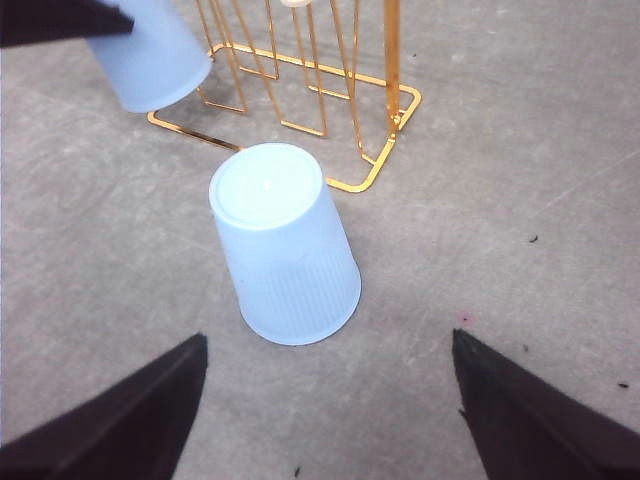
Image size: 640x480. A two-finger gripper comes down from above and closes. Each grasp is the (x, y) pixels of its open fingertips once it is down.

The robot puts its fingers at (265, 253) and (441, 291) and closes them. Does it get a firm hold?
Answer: No

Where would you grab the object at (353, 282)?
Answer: [[206, 258], [355, 210]]

